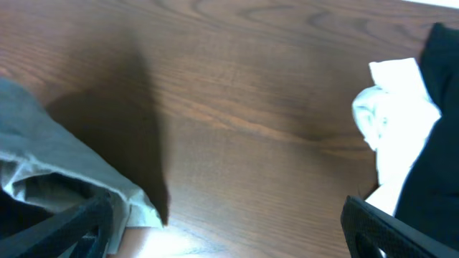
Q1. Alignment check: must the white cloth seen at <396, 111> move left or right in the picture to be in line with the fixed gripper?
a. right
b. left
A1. b

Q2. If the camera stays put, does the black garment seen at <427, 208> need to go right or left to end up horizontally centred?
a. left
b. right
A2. a

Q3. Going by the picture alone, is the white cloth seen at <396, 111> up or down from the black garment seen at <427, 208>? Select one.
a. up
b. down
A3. a

